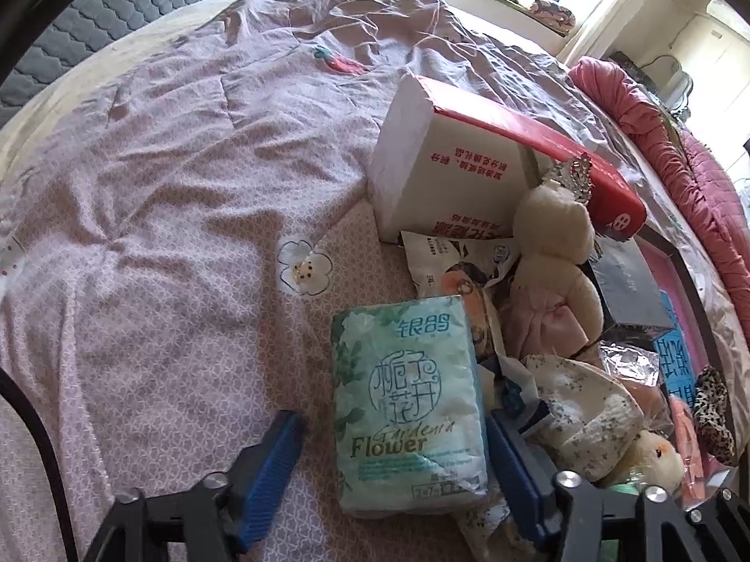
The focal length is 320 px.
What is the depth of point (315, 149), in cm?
18.3
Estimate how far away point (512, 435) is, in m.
0.096
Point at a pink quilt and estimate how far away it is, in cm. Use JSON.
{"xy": [151, 214], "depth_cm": 12.8}
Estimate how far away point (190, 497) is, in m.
0.062
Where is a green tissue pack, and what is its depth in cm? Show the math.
Location: (405, 409)
Opposite edges: (334, 414), (484, 401)
Span in the image = √((484 − 334)² + (414 − 401)²) = 151 px
Actual span ≈ 5.2 cm
Depth = focal length × actual span / span in the image = 320 × 5.2 / 151 = 11.0 cm
